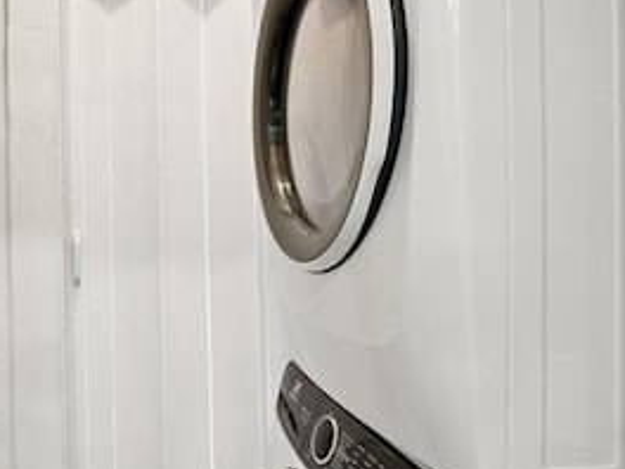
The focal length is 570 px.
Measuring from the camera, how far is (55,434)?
1.19 metres

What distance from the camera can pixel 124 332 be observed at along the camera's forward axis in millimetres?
1338

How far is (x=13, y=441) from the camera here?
117cm

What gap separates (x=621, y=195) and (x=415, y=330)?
0.24 meters

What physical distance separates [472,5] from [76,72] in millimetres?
972

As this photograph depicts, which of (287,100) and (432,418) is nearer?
(432,418)

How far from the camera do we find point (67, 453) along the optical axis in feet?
4.04

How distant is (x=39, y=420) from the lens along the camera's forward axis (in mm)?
1176

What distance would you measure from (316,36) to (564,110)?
35 centimetres

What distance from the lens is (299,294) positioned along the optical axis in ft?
3.00

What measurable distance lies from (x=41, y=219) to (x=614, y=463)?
1.03m

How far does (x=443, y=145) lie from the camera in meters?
0.63

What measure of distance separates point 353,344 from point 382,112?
291 millimetres

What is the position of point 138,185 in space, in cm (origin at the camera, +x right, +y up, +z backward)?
(-43, 12, -133)

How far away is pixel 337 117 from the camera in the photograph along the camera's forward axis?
0.81m

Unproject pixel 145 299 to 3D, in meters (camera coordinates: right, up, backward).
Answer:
(-0.41, -0.16, -1.35)

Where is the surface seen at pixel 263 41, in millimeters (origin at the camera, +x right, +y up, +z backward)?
(-89, 320, -958)

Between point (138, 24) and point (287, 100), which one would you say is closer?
point (287, 100)

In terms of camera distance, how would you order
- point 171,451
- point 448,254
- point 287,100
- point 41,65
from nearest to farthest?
point 448,254 < point 287,100 < point 41,65 < point 171,451

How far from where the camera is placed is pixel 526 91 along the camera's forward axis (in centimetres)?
65

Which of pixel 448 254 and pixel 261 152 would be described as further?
pixel 261 152

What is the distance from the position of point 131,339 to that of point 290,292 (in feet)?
1.90

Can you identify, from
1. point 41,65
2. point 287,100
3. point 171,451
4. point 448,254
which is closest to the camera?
point 448,254
